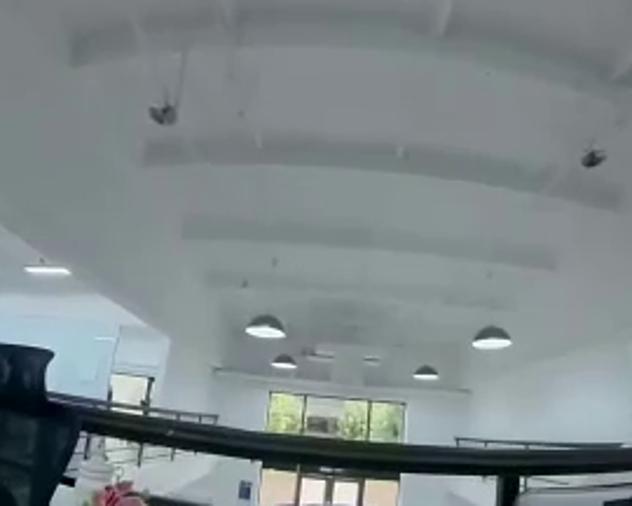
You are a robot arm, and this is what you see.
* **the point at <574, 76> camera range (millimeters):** 2312
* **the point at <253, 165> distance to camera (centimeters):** 361.5
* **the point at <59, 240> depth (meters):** 2.578
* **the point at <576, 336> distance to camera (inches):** 166.8
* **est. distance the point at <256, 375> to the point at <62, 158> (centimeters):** 499.1
